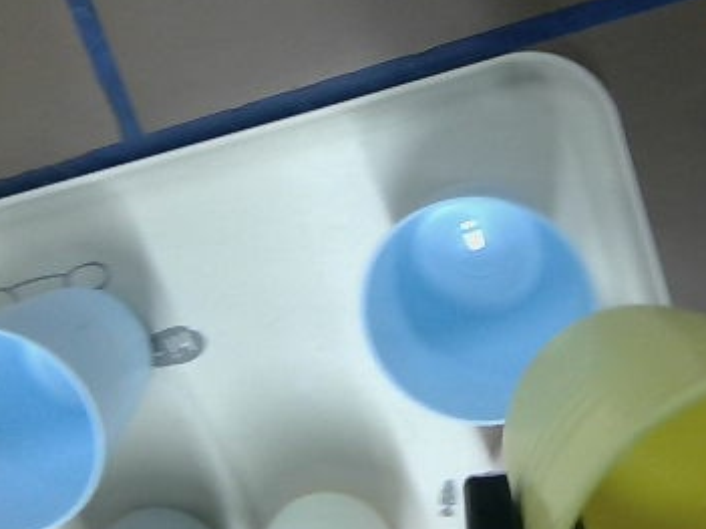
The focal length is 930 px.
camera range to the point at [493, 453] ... 0.38 meters.
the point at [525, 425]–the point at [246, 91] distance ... 0.23 meters.
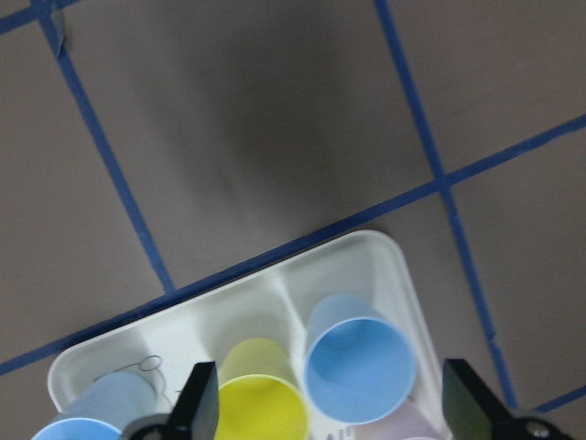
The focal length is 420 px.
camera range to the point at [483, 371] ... 0.39 meters.
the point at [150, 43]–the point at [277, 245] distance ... 0.18 meters.
